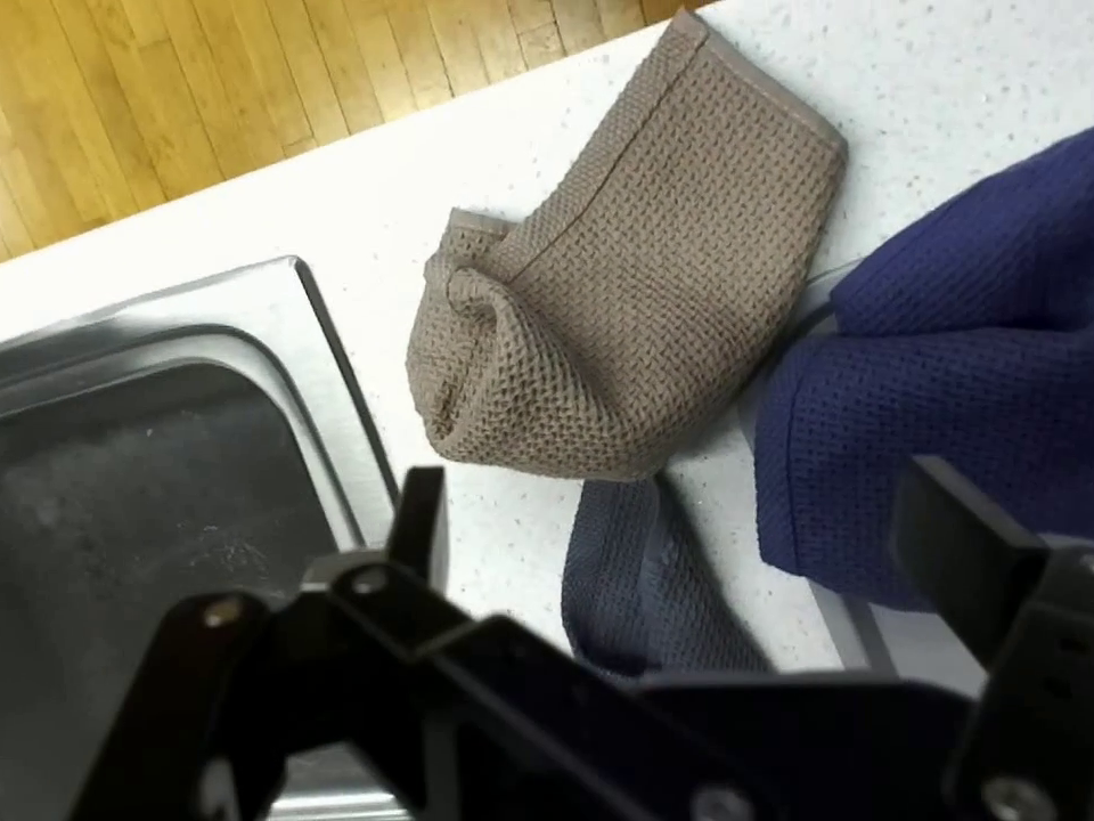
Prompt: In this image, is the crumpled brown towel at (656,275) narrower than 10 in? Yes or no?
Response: Yes.

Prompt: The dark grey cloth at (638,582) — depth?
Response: Approx. 0.399 m.

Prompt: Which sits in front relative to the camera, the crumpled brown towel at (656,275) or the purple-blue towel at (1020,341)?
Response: The purple-blue towel.

